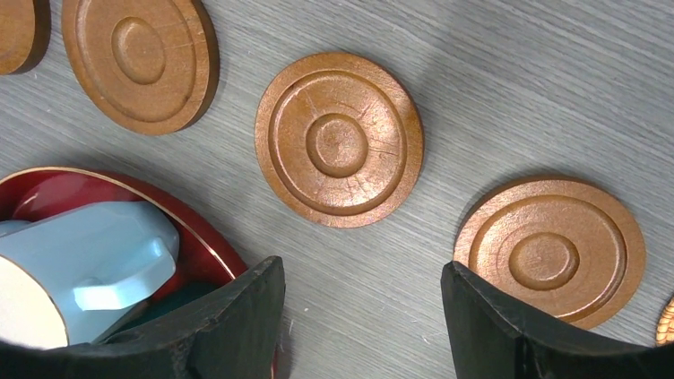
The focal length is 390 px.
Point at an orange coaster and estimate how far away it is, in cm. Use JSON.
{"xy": [339, 125], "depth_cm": 24.0}
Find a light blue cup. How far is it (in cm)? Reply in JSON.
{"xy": [96, 253], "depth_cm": 22.9}
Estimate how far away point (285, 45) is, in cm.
23.4
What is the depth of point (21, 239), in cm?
20.7
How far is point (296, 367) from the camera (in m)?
0.337
